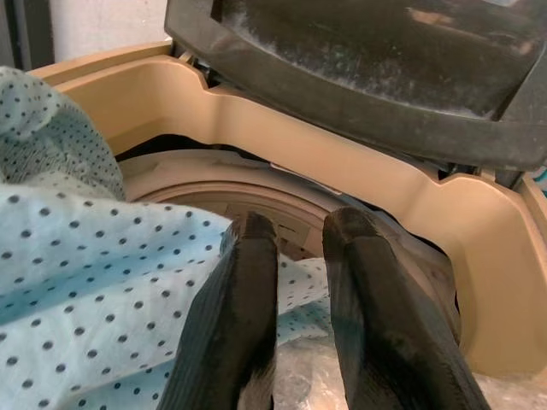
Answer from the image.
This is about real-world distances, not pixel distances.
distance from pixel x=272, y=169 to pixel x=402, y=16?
approx. 0.229 metres
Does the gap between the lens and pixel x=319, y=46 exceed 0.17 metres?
yes
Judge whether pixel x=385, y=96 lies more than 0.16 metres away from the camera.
yes
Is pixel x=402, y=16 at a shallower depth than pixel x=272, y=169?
yes
